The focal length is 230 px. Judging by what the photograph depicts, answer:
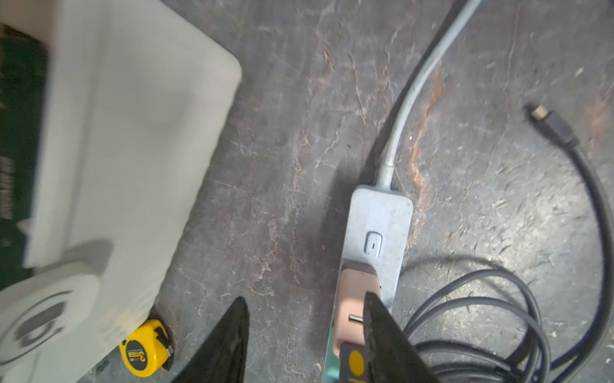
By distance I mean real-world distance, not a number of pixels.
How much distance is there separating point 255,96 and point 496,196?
0.690 ft

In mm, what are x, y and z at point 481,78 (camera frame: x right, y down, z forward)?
(125, -76, 163)

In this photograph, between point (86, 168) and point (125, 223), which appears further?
point (125, 223)

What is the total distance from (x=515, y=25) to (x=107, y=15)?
0.766 ft

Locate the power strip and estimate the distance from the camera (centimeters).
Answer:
(380, 218), 17.1 centimeters

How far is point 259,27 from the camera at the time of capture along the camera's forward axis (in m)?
0.194

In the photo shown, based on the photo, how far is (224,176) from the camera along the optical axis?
0.753 feet

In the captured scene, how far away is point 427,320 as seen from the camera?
192 millimetres

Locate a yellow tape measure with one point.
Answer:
(145, 352)

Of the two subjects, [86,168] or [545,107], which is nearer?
[86,168]

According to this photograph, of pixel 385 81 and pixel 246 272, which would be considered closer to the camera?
pixel 385 81

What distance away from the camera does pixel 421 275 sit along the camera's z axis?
199 millimetres

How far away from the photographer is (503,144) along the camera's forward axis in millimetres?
167

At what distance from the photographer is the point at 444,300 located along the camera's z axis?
19.7cm

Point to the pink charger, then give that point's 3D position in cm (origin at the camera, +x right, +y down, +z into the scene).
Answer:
[353,303], at (2.8, 6.3, 14.1)

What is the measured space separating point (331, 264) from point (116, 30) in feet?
0.676

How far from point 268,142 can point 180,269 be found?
17.8 centimetres

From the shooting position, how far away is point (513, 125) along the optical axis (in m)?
0.163

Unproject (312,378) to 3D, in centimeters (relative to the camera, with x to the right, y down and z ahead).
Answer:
(0.5, 18.2, 24.6)

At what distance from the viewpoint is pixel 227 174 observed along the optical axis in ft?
0.748
